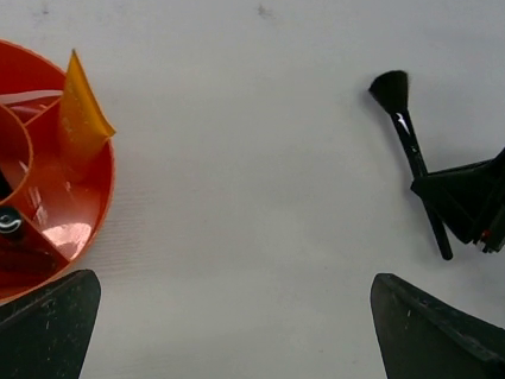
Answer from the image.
Q1. Am I, at my fingertips, closer than 300 millimeters to the brush at pixel (390, 88)?
A1. No.

